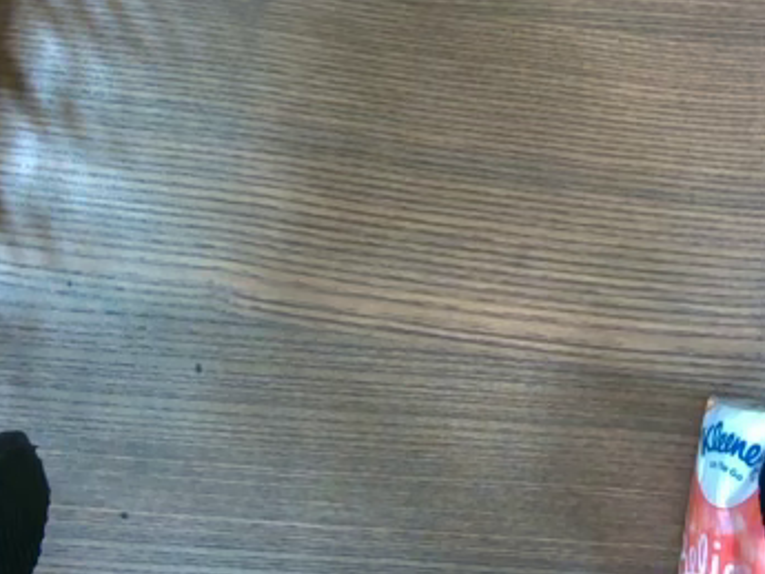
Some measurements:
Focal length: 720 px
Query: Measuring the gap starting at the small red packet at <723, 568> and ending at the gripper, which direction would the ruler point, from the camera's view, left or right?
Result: left
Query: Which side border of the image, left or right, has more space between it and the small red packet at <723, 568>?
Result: left
